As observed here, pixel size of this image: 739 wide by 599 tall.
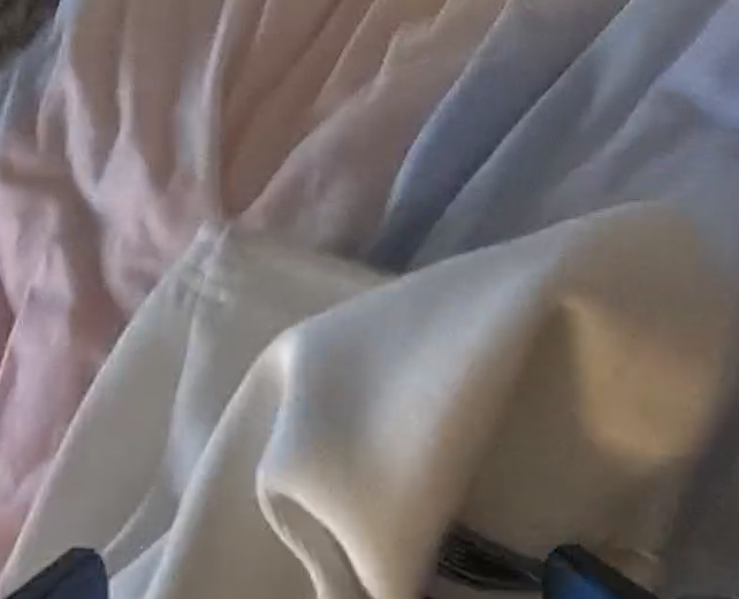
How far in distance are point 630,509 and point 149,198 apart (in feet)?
0.815

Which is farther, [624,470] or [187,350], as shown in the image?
[187,350]

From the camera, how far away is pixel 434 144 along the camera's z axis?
278mm

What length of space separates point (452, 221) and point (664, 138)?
6.9 cm

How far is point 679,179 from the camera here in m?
0.225

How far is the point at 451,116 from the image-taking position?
27.8 centimetres

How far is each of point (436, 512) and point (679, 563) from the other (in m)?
0.079

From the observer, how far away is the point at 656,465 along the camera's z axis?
0.481ft

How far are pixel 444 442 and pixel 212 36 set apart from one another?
0.985ft

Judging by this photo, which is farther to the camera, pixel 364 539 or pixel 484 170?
pixel 484 170

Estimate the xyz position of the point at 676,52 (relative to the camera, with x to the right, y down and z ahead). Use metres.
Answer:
(0.094, -0.076, 0.244)

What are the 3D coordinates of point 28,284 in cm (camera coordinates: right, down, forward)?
(-16.2, -0.9, 38.8)

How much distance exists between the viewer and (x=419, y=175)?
27.7 centimetres

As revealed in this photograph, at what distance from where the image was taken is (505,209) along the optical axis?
0.841 feet

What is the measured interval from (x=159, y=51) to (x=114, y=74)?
0.028m

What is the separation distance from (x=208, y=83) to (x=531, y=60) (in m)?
0.141

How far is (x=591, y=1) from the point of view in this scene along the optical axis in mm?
270

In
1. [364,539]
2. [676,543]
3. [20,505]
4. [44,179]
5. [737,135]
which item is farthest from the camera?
[44,179]

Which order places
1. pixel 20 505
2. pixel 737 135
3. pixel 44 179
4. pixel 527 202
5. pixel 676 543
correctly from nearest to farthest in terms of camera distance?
pixel 676 543 < pixel 737 135 < pixel 527 202 < pixel 20 505 < pixel 44 179

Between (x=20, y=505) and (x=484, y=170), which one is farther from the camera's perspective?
(x=20, y=505)

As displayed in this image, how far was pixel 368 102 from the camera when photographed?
11.81 inches

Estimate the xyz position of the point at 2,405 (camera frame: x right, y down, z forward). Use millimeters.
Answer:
(-166, 46, 362)

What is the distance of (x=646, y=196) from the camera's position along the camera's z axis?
23.0 cm
